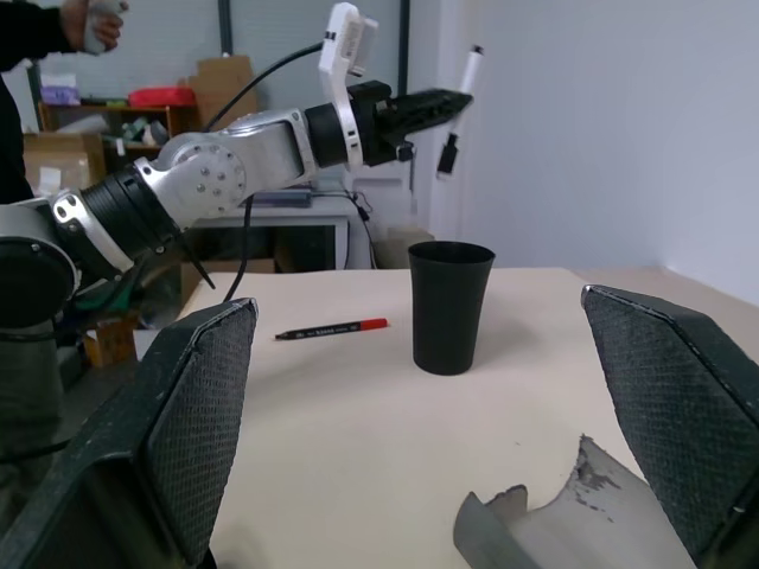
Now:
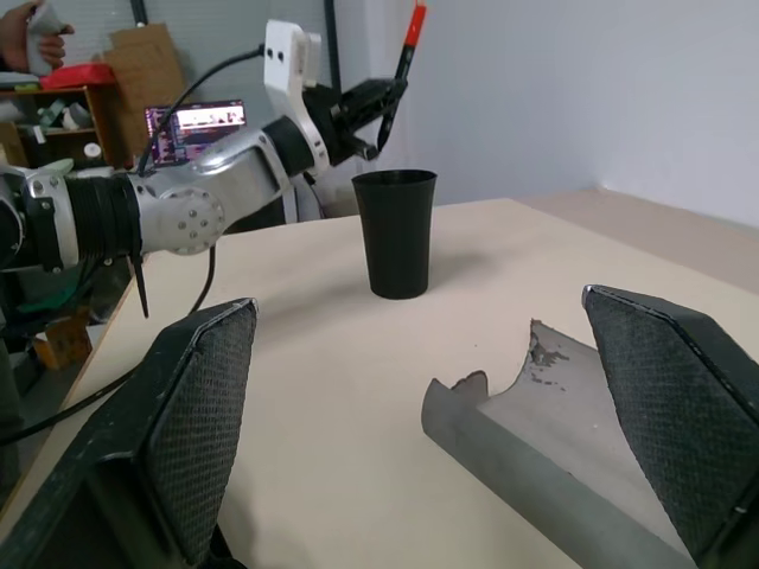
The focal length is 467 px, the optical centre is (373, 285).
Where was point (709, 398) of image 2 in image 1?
on the gripper
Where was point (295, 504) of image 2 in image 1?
out of view
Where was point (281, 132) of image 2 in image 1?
moved
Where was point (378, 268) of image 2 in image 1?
[424, 343]
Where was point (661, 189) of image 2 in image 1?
[732, 279]
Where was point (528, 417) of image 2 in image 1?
[568, 545]
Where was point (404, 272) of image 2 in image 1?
[450, 349]
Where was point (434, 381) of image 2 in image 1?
[471, 494]
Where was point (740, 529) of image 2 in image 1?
on the gripper
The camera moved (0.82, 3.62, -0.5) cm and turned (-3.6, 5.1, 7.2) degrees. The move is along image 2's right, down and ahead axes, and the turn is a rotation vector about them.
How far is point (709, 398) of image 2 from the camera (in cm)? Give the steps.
Match in image 1: it moves with the camera, so can't triangulate
Depth: about 6.4 cm
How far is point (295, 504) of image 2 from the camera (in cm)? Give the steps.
Match in image 1: out of view, so can't triangulate
Depth: about 24.0 cm
